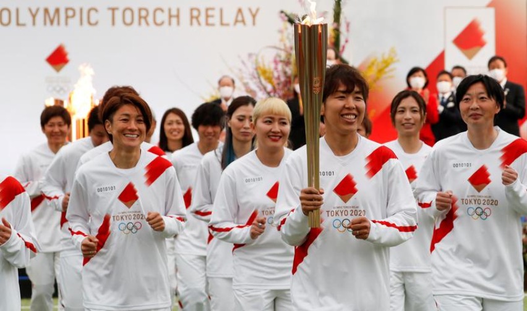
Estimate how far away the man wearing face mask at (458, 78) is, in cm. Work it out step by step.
Opposite edges: (455, 65), (455, 90)
Actual size ≈ 25.1 cm
Size in pixels = 90 − 65 = 25 px
Focal length ≈ 1830 px
Depth = focal length × actual size / size in pixels = 1830 × 25.1 / 25 = 1837.3 cm
